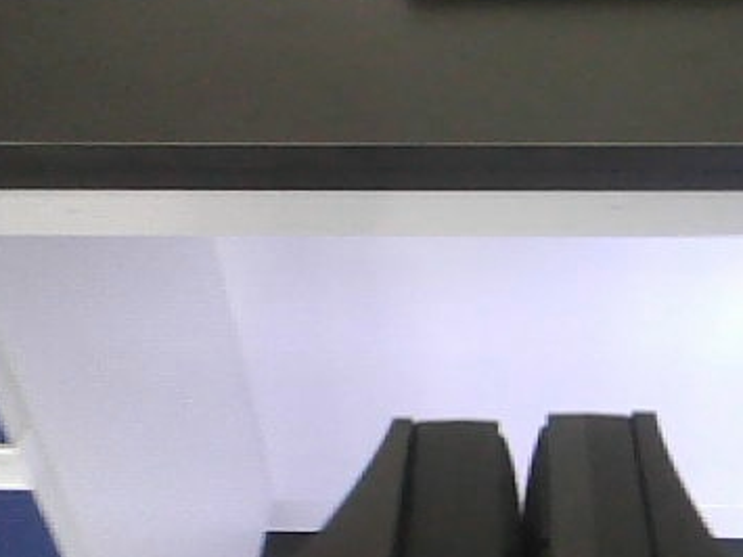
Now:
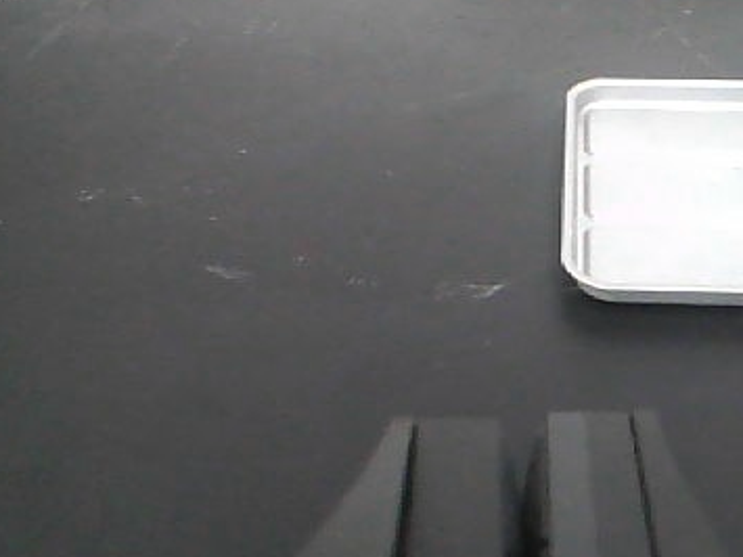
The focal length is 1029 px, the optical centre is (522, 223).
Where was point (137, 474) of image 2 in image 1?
[146, 60]
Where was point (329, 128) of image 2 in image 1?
out of view
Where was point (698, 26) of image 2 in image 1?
out of view
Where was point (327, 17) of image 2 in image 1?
out of view
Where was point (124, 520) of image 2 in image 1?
[142, 75]
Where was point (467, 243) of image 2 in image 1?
out of view
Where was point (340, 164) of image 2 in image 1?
out of view
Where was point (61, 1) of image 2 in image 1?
out of view
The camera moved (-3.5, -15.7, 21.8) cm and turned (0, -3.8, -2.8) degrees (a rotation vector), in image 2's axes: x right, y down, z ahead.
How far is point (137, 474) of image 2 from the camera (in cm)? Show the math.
Same point in image 1: (146, 60)
Lens distortion: small
With the camera's turn undone = (146, 60) rotated by (0, 3.8, 2.8) degrees = (230, 47)
Parallax in y = 47 − 474 = -427 px
Pixels from centre = 47 − 223 = -176 px
Depth = (focal length × move down − pixels from centre × move ahead) / parallax = (1029 × (-15.7) − (-176) × 21.8) / (-427) = (-16155.3 − (-3836.8)) / (-427) = -12318.5 / (-427) = 28.8 cm
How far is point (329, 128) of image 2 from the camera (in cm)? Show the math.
Same point in image 1: out of view, so can't triangulate
Depth by eye ≈ 44.7 cm
